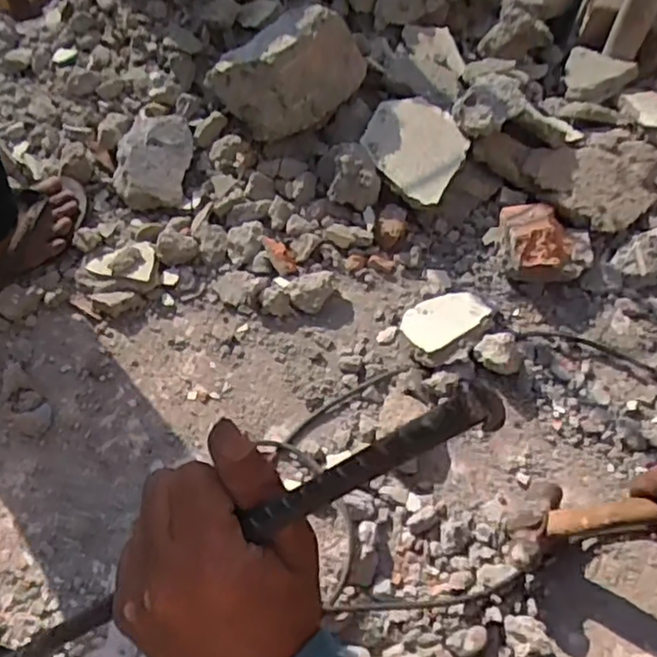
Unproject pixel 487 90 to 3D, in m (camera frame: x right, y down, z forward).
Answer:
(0.201, -0.302, 0.862)

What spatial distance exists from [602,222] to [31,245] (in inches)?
28.36

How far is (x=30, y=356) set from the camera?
30.69 inches

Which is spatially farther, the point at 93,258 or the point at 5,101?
the point at 5,101

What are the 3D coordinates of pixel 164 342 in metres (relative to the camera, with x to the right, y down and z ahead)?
(-0.197, 0.017, 0.802)

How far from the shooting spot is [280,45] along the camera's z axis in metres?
0.83

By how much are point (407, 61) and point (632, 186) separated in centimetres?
34.8

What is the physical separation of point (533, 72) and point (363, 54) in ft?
0.83

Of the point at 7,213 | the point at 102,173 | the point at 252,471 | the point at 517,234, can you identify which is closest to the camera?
the point at 252,471

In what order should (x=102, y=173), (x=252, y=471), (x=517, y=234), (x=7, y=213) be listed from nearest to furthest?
(x=252, y=471) < (x=7, y=213) < (x=517, y=234) < (x=102, y=173)

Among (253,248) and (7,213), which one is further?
(253,248)

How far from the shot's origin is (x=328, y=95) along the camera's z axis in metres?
0.90

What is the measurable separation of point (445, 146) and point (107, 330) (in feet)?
1.59

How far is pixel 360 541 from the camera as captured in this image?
66.4 cm

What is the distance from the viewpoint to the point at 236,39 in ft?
3.25

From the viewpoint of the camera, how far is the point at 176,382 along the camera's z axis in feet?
2.54

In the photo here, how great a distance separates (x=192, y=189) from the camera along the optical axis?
89.7 cm

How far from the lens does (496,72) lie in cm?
89.6

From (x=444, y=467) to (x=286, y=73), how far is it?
1.660 ft

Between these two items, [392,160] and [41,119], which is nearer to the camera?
[392,160]

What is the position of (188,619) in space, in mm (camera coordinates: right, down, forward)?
(-53, 110, 260)

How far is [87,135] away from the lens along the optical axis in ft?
3.11

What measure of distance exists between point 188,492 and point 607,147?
817 millimetres
